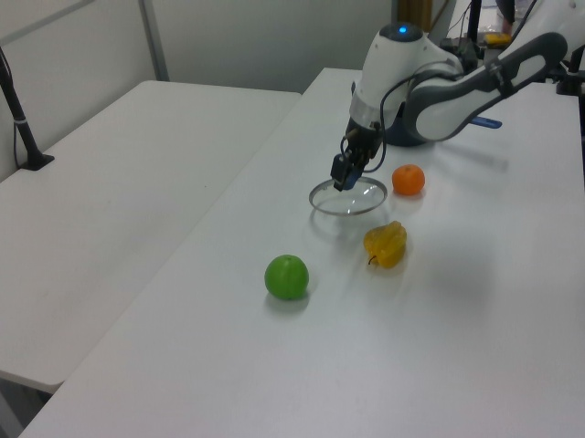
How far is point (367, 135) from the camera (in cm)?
104.3
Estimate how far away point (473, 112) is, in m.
0.882
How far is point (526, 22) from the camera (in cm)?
83.6
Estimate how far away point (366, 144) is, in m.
1.059
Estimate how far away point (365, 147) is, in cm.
106.4
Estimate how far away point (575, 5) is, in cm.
79.9
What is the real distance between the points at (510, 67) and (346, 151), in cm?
34.7
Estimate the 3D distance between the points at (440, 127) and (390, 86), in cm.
12.2
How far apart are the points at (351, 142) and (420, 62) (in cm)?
20.3
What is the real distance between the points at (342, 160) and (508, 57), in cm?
35.3
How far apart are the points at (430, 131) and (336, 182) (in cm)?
28.0
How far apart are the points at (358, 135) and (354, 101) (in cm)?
6.6
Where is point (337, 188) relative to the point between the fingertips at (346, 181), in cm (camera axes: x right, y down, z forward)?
-2.2, 1.7, -3.5
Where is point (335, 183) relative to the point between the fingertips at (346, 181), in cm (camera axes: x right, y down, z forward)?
-2.6, 0.8, -3.8
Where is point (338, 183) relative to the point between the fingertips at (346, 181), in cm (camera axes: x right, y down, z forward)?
-2.1, 0.9, -4.3
